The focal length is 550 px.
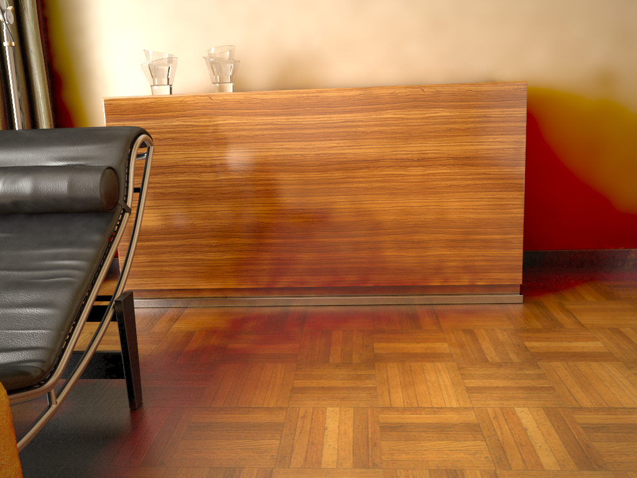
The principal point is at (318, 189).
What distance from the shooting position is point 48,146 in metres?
1.66

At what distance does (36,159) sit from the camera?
5.40 feet

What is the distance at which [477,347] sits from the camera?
1886 mm

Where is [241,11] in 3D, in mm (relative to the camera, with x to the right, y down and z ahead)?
(-359, -825, 2547)

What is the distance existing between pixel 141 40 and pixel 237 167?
2.90 feet

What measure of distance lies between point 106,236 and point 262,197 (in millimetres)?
818

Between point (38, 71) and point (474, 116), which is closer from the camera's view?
point (474, 116)

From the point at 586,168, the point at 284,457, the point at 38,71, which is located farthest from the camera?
the point at 586,168

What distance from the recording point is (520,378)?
5.49 ft

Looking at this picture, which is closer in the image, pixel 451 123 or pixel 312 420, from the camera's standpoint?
pixel 312 420

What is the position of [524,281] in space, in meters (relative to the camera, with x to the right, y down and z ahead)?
(0.94, 0.42, 2.51)

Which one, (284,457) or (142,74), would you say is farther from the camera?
(142,74)

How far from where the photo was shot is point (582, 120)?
99.8 inches

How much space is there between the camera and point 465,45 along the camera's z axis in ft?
8.23

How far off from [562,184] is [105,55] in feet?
7.40

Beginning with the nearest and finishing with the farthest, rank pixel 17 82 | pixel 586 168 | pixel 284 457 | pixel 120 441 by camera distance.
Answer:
1. pixel 284 457
2. pixel 120 441
3. pixel 17 82
4. pixel 586 168

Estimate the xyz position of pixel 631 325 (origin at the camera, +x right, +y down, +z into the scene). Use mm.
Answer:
(1146, 497, 2015)

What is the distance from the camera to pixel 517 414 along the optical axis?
149 centimetres

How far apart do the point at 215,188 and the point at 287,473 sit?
3.99 feet

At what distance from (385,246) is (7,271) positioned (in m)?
1.35

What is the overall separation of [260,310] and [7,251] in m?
1.06

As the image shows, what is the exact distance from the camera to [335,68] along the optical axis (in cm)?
256

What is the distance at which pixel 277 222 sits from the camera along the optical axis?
225 cm
